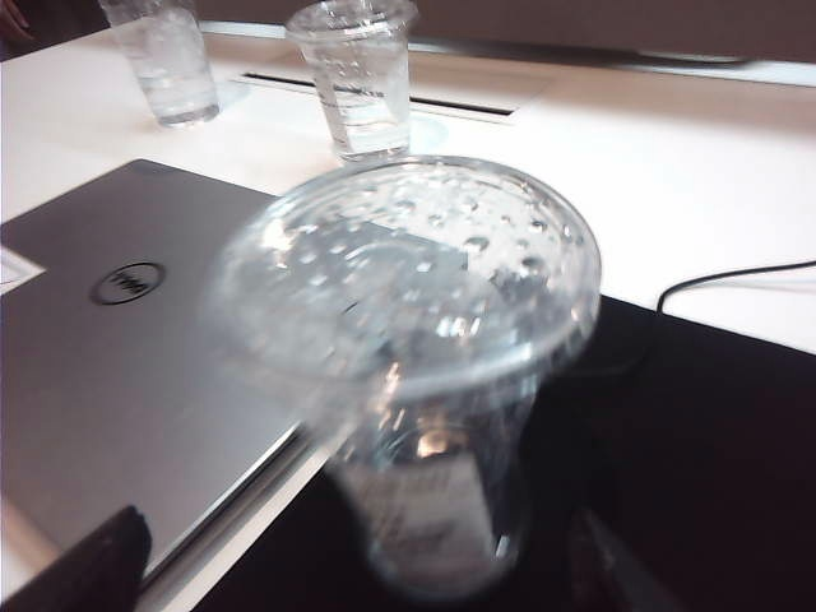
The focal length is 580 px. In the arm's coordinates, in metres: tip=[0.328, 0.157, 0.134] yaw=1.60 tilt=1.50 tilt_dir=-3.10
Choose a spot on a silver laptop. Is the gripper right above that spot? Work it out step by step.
Silver laptop: pixel (120, 411)
Spot straight below the gripper: below the picture
Error right in the picture ≈ -0.133 m
Error up in the picture ≈ 0.124 m
Picture right, in the arm's axes = (cos(yaw), sin(yaw)) = (cos(1.60), sin(1.60)) = (-0.029, 1.000)
Picture up, in the arm's axes = (-sin(yaw), cos(yaw)) = (-1.000, -0.029)
Move = error right · picture right + error up · picture up = -0.133 · (-0.029, 1.000) + 0.124 · (-1.000, -0.029) = (-0.120, -0.137) m
Target = tip + move = (0.328, 0.157) + (-0.120, -0.137) = (0.208, 0.020) m
Length of the move = √((-0.120)² + (-0.137)²) = 0.182 m
Lined up (within 0.02 m)? 0.182 ≥ 0.02, so no
